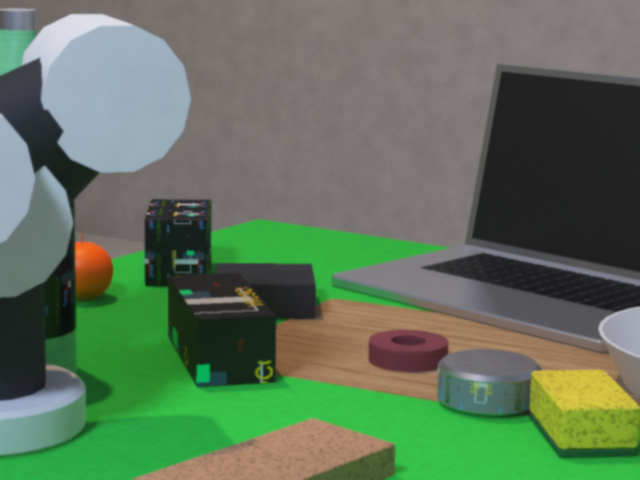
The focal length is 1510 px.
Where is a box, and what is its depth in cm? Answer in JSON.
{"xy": [177, 239], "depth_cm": 160.8}
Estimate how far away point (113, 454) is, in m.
1.116
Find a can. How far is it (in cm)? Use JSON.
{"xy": [486, 382], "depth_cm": 120.3}
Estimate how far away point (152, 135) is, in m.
1.101
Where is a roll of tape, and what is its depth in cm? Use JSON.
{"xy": [407, 350], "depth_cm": 132.8}
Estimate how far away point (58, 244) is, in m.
1.094
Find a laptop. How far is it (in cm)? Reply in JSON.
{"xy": [539, 214], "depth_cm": 172.8}
